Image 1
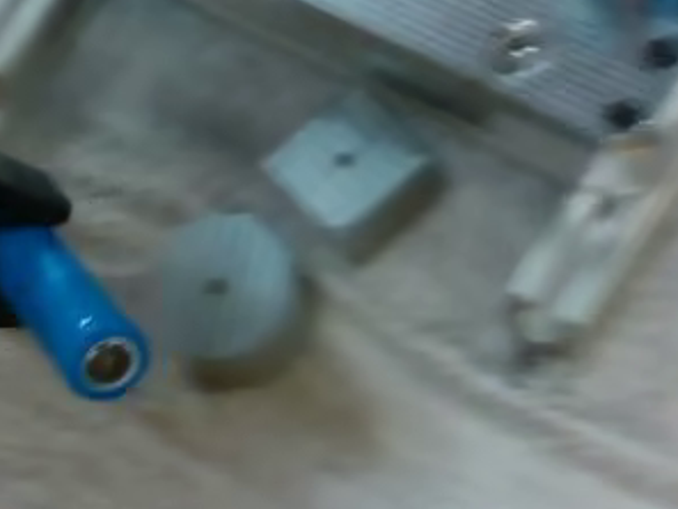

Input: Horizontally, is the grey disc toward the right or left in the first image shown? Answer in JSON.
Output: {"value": "left"}
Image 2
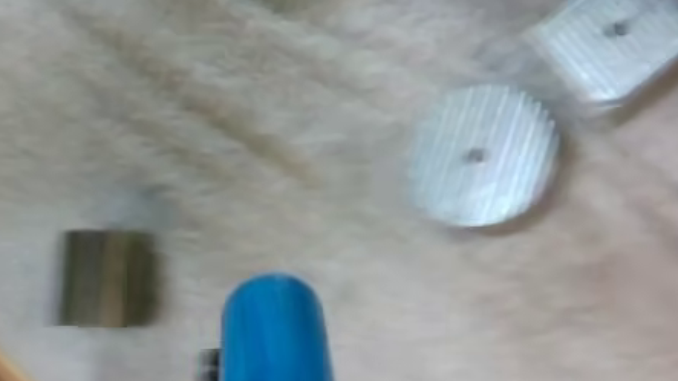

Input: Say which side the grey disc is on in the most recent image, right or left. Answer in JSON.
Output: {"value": "right"}
